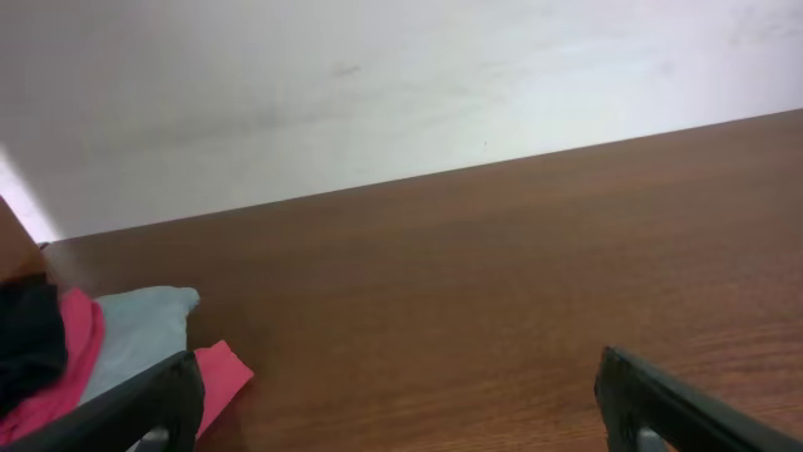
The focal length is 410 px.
wrist frame vert delta from the gripper axis to the fabric at x=54, y=401:
down 17cm
the fabric at x=54, y=401 left-right offset from the gripper axis:
left 25cm
end effector advance needed to reach the fabric at x=54, y=401:
13cm
